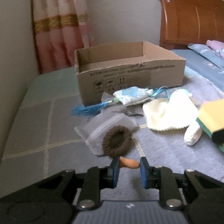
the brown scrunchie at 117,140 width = 4.1 cm
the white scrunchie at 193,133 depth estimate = 20.8 cm
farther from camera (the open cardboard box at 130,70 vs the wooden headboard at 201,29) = the wooden headboard
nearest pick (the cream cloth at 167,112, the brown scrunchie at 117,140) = the brown scrunchie
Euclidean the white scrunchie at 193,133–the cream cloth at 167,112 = 6.4 cm
